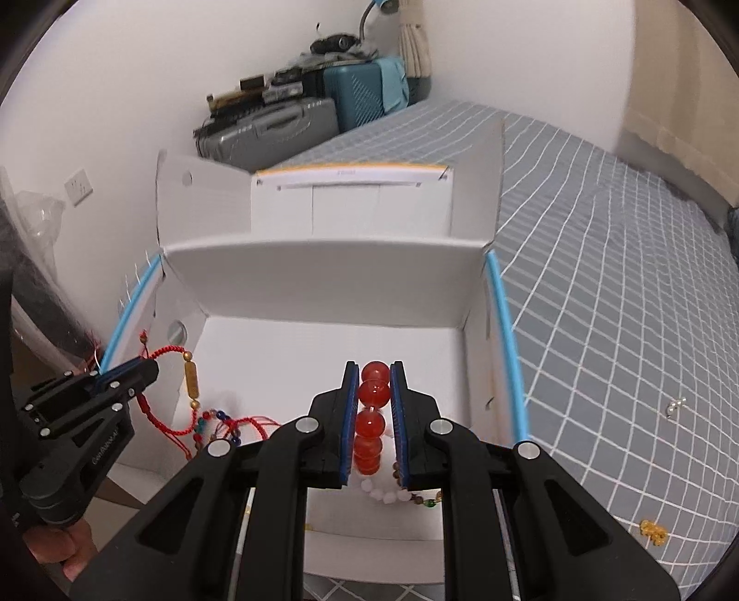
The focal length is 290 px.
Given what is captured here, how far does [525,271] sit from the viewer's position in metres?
0.380

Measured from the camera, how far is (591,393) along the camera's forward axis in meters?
0.244

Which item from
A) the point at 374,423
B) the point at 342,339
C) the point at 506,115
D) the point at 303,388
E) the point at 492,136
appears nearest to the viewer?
the point at 374,423

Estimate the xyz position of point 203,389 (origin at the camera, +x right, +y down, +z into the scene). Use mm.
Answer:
(-200, 102, 273)

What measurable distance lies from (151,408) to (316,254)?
24.7cm

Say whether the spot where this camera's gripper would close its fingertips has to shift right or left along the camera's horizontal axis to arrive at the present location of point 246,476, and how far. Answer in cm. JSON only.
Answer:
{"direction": "left", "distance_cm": 3.6}

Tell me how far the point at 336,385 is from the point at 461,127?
91.9 centimetres

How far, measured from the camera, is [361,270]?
0.825ft

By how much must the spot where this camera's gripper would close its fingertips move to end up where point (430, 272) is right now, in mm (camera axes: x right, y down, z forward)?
(45, -62, 116)

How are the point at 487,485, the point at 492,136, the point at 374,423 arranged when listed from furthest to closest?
the point at 492,136
the point at 374,423
the point at 487,485

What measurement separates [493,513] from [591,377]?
1.039ft

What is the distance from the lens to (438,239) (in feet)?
0.733

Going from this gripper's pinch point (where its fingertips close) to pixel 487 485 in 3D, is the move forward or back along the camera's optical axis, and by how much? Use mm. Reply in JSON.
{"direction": "back", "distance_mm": 78}

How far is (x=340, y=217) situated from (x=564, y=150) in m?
0.806

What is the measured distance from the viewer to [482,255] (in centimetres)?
22.3

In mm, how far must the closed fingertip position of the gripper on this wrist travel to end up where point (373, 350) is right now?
170

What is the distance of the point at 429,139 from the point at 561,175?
411 millimetres

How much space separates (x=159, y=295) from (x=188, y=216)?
108 mm

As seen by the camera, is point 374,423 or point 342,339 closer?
point 374,423

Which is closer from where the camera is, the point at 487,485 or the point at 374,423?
the point at 487,485

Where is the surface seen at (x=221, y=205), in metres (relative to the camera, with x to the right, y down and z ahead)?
(-0.231, -0.142, 0.359)

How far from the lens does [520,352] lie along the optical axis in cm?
28.8

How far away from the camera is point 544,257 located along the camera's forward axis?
1.323 feet

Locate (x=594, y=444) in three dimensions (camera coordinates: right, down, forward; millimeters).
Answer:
(227, 150, 204)

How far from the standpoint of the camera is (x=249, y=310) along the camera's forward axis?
12.46 inches

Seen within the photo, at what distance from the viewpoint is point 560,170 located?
2.109 feet
